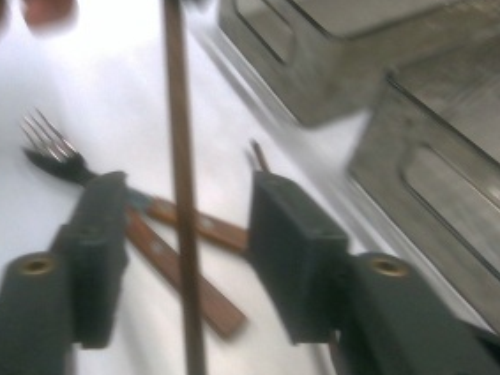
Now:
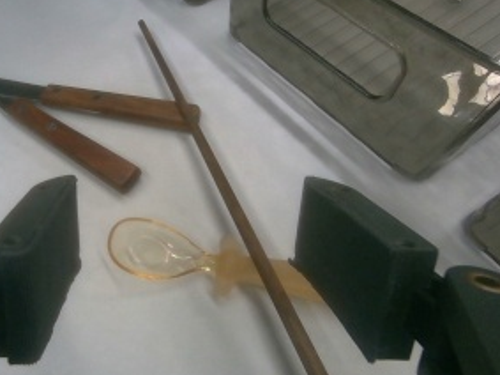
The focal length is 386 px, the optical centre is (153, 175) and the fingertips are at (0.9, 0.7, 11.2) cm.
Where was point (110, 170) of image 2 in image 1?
[216, 313]
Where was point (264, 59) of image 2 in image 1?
[383, 208]
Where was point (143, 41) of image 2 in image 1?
[254, 161]
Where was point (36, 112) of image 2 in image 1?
[141, 226]
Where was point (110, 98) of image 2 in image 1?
[217, 225]
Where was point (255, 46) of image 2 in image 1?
[375, 193]
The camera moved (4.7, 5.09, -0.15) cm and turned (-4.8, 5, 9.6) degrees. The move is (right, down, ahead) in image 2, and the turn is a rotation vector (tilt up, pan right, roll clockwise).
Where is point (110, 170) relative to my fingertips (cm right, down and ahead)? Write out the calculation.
Same point in image 1: (216, 313)
Lens distortion: small
Corrected for the turn = (216, 313) rotated by (4.8, -5, -9.6) degrees = (199, 267)
Shift in y = 267 - 170 = 97 px
Pixels from centre = 267 - 175 = 92 px
Depth = (focal length · move down - pixels from centre · move ahead) / shift = (386 · 5.09 - 92 · (-0.15)) / 97 = (1964.74 - (-13.8)) / 97 = 1978.54 / 97 = 20.4 cm
Right of the camera = (x - centre x) · depth / focal length = (110 - 153) · 20.4 / 386 = -2.3 cm
Down from the camera = (y - centre y) · depth / focal length = (170 - 175) · 20.4 / 386 = -0.3 cm
Offset = (right, down, depth) - fingertips = (-2.3, -0.3, 20.4) - (0.9, 0.7, 11.2) = (-3.2, -1.0, 9.2) cm
Would the fingertips close on that exact spot? no
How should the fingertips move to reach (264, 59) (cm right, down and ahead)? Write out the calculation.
Same point in image 1: (383, 208)
Lens distortion: small
Corrected for the turn = (383, 208) rotated by (4.8, -5, -9.6) degrees = (339, 141)
Shift in y = 141 - 59 = 82 px
Pixels from centre = 141 - 175 = -34 px
Depth = (focal length · move down - pixels from centre · move ahead) / shift = (386 · 5.09 - (-34) · (-0.15)) / 82 = (1964.74 - 5.1) / 82 = 1959.64 / 82 = 23.9 cm
Right of the camera = (x - centre x) · depth / focal length = (264 - 153) · 23.9 / 386 = 6.9 cm
Down from the camera = (y - centre y) · depth / focal length = (59 - 175) · 23.9 / 386 = -7.2 cm
Offset = (right, down, depth) - fingertips = (6.9, -7.2, 23.9) - (0.9, 0.7, 11.2) = (6.0, -7.9, 12.7) cm
Would the fingertips close on that exact spot? no
